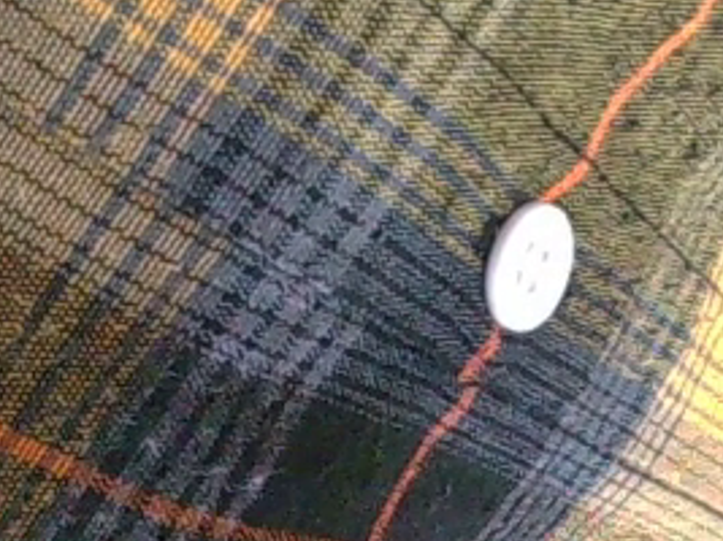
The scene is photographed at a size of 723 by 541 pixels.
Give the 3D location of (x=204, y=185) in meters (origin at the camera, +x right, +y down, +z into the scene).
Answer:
(-0.014, -0.007, 0.092)

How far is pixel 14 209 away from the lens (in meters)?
0.09

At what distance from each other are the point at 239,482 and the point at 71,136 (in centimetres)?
3.9

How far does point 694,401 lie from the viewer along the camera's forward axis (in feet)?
0.48

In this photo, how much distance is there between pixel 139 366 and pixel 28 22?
0.104 ft

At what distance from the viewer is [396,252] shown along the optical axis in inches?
4.13

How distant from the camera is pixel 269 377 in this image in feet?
0.34

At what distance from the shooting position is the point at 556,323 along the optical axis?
0.12 m

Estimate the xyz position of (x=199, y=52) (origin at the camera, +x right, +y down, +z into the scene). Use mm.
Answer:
(-14, -18, 89)

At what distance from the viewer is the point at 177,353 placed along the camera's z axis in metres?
0.10

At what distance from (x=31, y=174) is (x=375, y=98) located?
3.2cm

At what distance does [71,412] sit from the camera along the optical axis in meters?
0.09

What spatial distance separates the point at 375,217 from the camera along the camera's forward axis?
0.334 feet

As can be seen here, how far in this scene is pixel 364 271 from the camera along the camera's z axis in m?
0.10

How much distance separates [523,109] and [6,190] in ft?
0.17

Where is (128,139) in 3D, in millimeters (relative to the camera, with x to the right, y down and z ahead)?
(-20, -11, 88)
